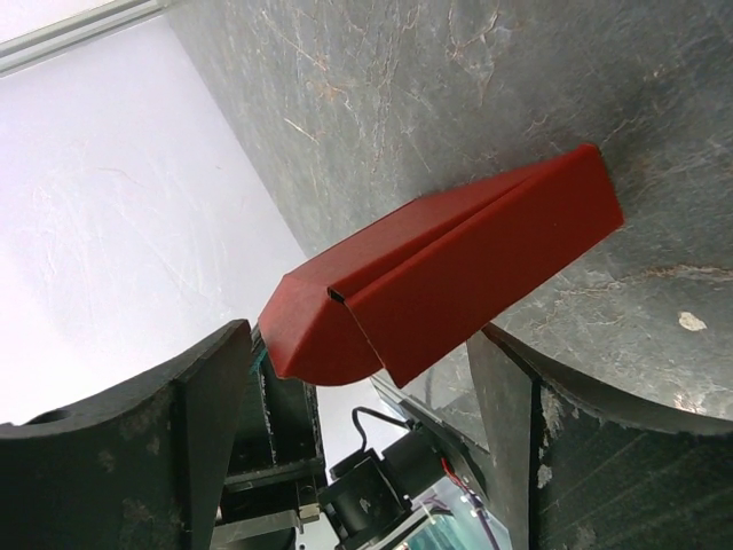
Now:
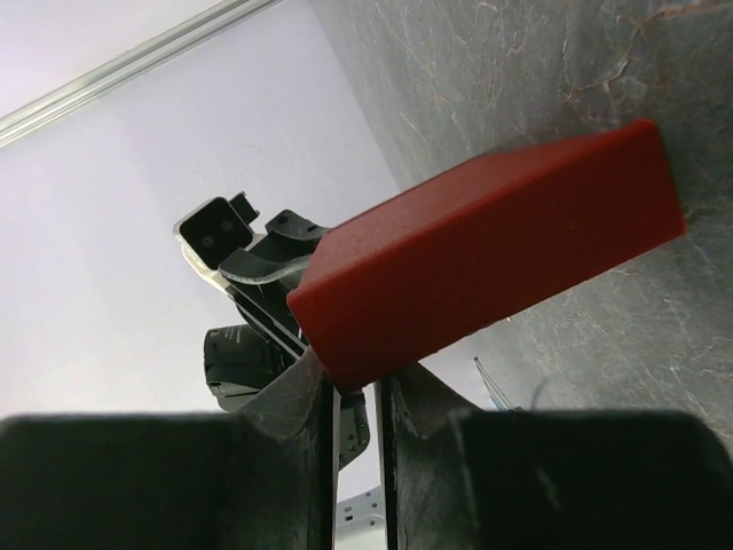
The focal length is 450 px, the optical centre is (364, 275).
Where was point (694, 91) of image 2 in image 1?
[541, 26]
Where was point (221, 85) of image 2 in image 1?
[73, 105]
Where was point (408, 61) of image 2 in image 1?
[298, 61]
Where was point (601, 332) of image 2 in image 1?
hidden
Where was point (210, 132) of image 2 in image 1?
[62, 155]
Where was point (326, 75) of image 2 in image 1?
[193, 98]
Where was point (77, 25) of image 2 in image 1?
out of view
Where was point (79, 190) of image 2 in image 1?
out of view
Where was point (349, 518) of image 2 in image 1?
hidden
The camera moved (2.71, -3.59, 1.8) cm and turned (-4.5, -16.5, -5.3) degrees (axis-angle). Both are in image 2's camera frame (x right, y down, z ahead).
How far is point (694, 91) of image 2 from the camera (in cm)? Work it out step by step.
Same point in image 1: (541, 26)
Lens distortion: small
Without the rotation = (541, 26) rotated by (4.5, 16.5, 5.3) degrees = (764, -49)
Disparity in y = -49 − 91 = -140 px
Pixels from centre = -49 − 275 = -324 px
Depth = (focal length × move down − pixels from centre × move ahead) / disparity = (450 × (-3.59) − (-324) × 1.8) / (-140) = (-1615.5 − (-583.2)) / (-140) = -1032.3 / (-140) = 7.4 cm
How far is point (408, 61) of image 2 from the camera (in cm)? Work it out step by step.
Same point in image 1: (298, 61)
Lens distortion: small
Without the rotation = (298, 61) rotated by (4.5, 16.5, 5.3) degrees = (451, 15)
Disparity in y = 15 − 61 = -46 px
Pixels from centre = 15 − 275 = -260 px
Depth = (focal length × move down − pixels from centre × move ahead) / disparity = (450 × (-3.59) − (-260) × 1.8) / (-46) = (-1615.5 − (-468)) / (-46) = -1147.5 / (-46) = 24.9 cm
